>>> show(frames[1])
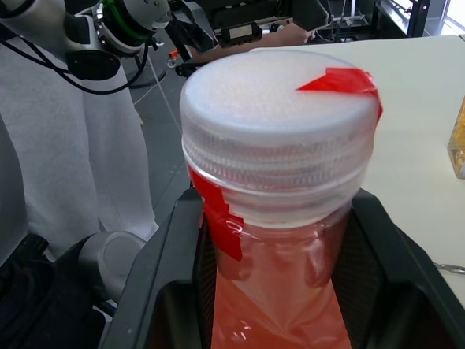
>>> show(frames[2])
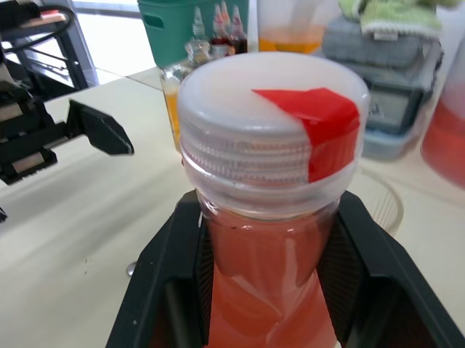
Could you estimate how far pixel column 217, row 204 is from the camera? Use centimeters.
Estimated at 6 centimeters.
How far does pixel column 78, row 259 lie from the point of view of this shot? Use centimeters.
Somewhere near 27 centimeters.
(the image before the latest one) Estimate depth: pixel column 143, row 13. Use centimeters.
I'd say 32 centimeters.
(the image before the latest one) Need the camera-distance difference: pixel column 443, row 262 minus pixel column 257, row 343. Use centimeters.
Pixel column 443, row 262 sits 14 centimeters further back.
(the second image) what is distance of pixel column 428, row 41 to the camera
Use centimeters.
36 centimeters or so.
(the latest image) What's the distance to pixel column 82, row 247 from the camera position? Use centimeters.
I'd estimate 28 centimeters.
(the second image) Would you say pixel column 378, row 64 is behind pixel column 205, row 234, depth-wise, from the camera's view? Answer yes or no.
yes
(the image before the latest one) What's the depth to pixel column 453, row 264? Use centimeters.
About 23 centimeters.
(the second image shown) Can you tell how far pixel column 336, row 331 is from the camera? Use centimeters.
Estimated at 7 centimeters.
